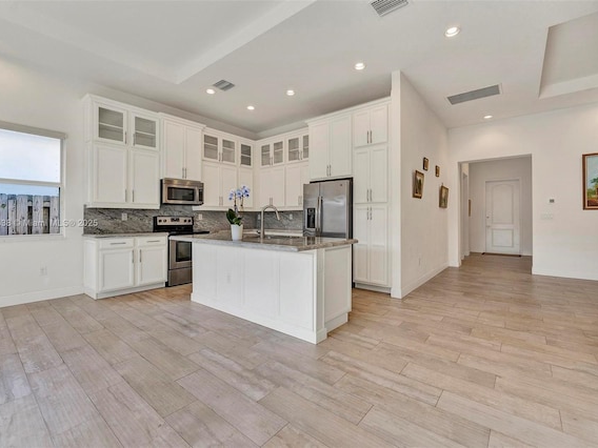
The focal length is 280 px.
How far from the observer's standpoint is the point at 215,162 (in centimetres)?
537

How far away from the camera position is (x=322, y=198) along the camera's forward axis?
4.54 m

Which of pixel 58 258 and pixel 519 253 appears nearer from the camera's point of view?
pixel 58 258

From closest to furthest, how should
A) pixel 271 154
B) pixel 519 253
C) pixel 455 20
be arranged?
pixel 455 20 → pixel 271 154 → pixel 519 253

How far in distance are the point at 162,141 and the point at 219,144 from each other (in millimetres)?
1139

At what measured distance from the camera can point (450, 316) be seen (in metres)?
3.10

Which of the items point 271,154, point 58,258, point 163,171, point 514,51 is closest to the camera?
point 514,51

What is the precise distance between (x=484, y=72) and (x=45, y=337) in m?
5.89

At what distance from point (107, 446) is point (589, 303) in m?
5.06

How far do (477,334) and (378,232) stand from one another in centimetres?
180

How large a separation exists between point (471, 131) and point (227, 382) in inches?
259

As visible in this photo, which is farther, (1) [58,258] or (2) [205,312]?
(1) [58,258]

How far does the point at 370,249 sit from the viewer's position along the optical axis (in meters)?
4.16

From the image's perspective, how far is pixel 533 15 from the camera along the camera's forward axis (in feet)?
8.79

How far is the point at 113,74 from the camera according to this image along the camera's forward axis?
3.84 metres

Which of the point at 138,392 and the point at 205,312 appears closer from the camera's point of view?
the point at 138,392

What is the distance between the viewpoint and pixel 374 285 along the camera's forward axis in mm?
4175

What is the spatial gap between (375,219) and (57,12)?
14.4 ft

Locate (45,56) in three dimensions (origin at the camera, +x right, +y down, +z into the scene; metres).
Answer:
(-3.13, -2.07, 3.44)

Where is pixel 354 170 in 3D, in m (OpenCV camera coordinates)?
(0.86, -0.83, 4.32)

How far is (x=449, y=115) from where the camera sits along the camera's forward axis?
17.6ft

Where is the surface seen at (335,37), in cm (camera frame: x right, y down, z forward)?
(39, -200, 297)

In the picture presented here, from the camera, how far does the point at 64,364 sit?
2105mm
